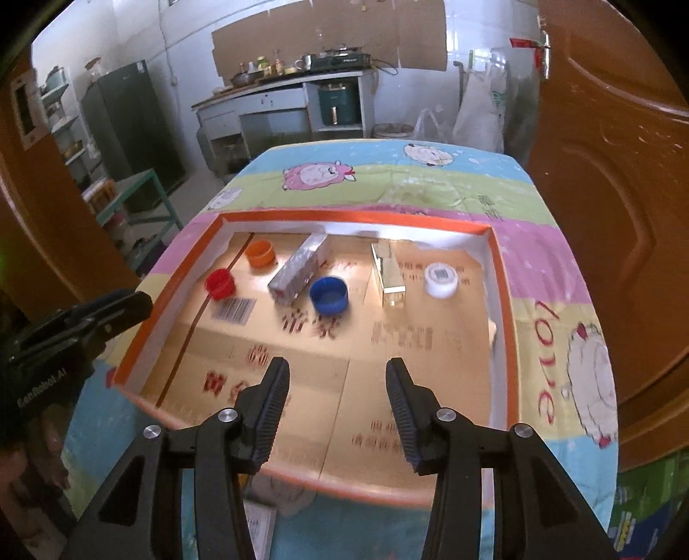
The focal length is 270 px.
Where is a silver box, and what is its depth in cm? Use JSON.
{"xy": [300, 271], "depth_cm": 22.3}
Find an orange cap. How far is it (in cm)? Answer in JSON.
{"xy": [260, 253], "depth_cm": 27.1}
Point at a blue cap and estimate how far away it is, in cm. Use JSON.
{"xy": [328, 295], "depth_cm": 21.7}
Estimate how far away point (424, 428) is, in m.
0.071
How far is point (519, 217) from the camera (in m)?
0.277
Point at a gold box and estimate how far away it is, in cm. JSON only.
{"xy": [389, 276], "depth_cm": 20.6}
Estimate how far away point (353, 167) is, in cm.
39.2
